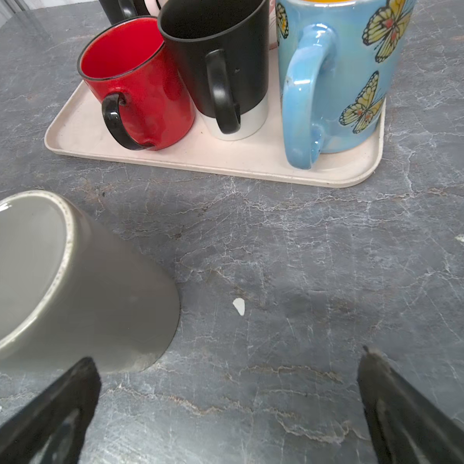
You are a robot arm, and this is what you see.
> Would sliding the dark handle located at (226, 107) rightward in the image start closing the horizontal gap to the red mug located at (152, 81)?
no
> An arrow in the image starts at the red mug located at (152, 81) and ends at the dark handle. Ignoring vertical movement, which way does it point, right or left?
right
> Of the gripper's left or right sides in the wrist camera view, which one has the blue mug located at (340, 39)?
right
